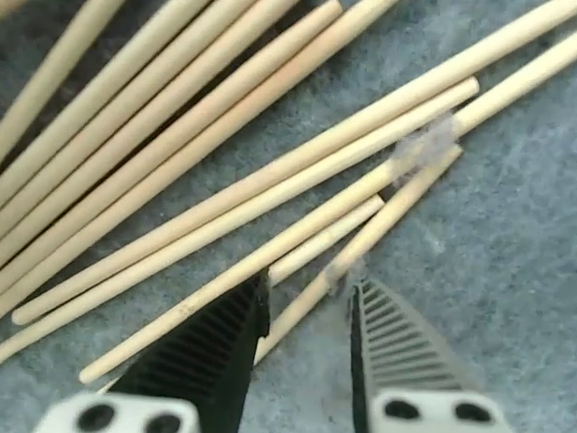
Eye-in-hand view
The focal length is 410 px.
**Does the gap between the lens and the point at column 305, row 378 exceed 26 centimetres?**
no

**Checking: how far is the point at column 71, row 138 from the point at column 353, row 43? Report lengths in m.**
Straight line: 0.079 metres.

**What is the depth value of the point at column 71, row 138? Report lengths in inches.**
Roughly 4.4 inches from the viewpoint.

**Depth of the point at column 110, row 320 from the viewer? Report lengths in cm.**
Looks like 14.0 centimetres.

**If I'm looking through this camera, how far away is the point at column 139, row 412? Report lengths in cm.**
The camera is 7.3 centimetres from the point at column 139, row 412.

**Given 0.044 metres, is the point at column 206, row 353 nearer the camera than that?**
no

